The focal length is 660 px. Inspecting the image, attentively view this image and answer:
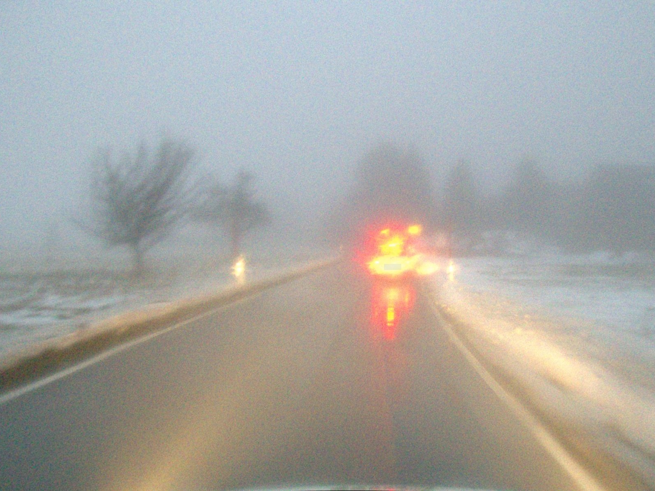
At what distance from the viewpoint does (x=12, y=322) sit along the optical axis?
14.7 metres

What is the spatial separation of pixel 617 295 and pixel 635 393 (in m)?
13.8

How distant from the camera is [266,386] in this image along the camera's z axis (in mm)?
7107

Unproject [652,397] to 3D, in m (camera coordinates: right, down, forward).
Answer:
(3.07, 1.37, 6.17)

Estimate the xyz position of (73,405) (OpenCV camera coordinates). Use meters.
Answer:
(-2.37, 1.42, 6.25)

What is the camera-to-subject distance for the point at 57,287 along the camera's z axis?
24807 mm

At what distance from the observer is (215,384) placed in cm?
705

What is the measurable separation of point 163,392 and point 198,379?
0.61 m

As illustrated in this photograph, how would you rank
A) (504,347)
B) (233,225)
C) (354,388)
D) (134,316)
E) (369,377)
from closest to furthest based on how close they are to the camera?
(354,388) → (369,377) → (504,347) → (134,316) → (233,225)

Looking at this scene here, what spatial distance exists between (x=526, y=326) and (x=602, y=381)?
4.44m

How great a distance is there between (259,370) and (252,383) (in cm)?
78

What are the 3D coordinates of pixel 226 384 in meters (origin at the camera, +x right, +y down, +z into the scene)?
(-1.07, 1.41, 7.07)

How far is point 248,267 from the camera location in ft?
69.4

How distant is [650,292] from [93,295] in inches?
674

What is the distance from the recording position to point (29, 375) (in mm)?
7565

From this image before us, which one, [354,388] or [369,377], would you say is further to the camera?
[369,377]

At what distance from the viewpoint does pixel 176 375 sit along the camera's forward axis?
7.54 metres

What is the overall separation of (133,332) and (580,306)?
10865 millimetres

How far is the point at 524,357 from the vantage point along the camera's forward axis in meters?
9.29

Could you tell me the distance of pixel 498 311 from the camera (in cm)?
1372

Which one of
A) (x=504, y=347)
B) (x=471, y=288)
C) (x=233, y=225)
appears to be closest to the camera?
(x=504, y=347)

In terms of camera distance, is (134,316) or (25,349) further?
(134,316)

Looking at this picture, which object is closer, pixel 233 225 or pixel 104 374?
pixel 104 374
